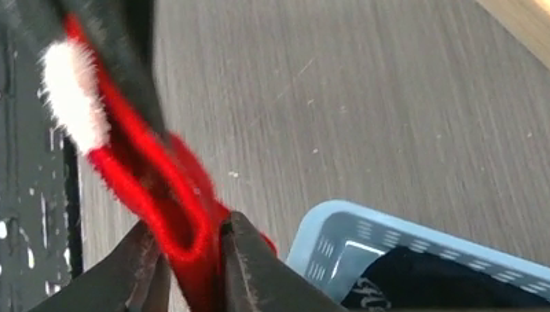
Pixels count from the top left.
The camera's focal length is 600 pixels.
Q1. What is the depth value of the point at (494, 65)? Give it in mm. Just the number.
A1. 401

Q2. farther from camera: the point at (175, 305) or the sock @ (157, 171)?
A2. point at (175, 305)

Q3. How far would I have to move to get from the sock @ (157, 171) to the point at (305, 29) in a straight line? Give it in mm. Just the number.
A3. 314

